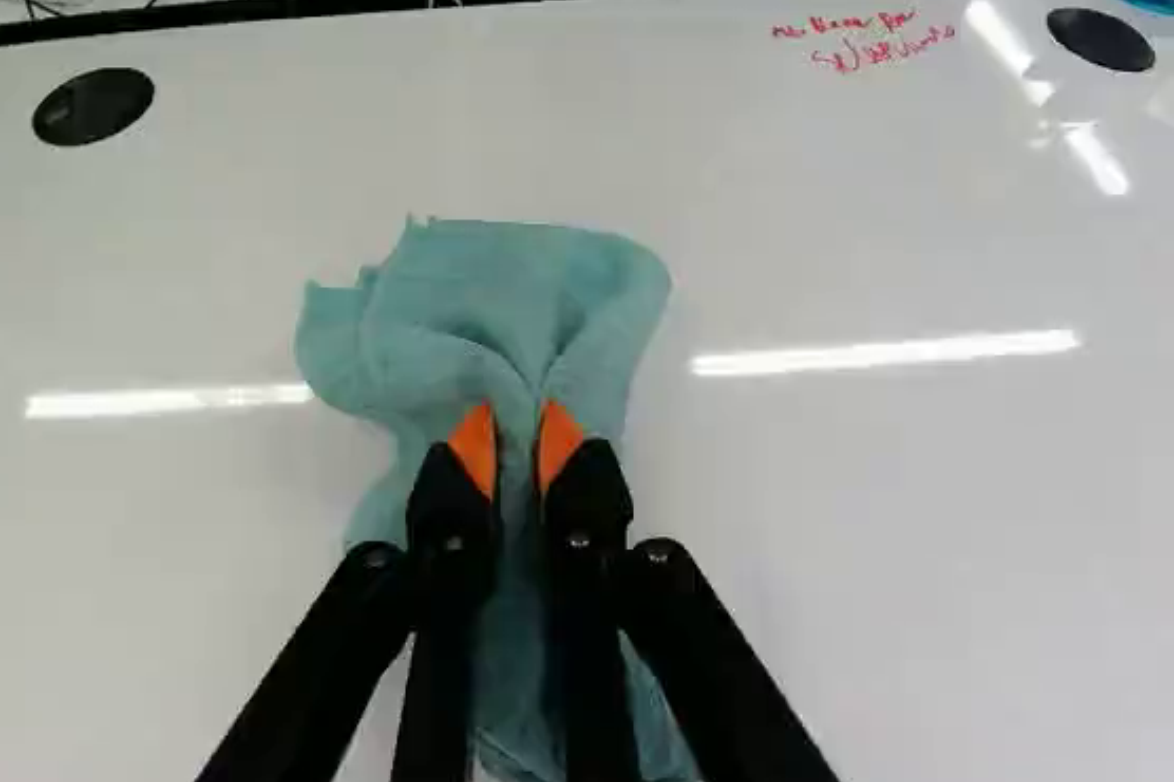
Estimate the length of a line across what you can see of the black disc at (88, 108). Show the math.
True span ≈ 9.2 cm
Opposite edges: (34, 130), (153, 82)
Span in the image = √((153 - 34)² + (130 - 82)²) = 128 px
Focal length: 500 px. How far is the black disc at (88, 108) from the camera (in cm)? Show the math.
Depth = focal length × true span / span in the image = 500 × 9.2 / 128 = 35.9 cm
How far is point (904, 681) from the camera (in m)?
0.201
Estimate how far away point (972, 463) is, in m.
0.244
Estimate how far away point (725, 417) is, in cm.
25.8
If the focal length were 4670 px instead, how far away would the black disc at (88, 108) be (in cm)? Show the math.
Depth = focal length × true span / span in the image = 4670 × 9.2 / 128 = 335.7 cm
